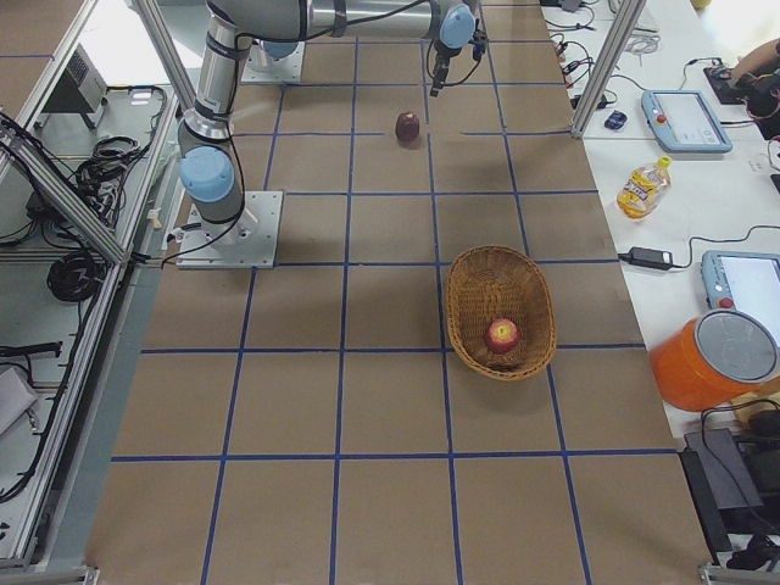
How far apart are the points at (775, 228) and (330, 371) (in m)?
1.353
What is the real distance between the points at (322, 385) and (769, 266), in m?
1.235
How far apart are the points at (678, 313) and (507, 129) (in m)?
0.730
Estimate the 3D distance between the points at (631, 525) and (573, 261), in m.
0.612
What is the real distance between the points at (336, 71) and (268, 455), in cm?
127.2
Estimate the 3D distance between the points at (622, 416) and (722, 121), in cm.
119.5
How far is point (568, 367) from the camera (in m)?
1.036
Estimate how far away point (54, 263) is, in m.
1.925
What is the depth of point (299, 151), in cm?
138.3
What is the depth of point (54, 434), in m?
1.616
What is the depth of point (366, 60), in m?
1.612
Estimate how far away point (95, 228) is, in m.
1.821
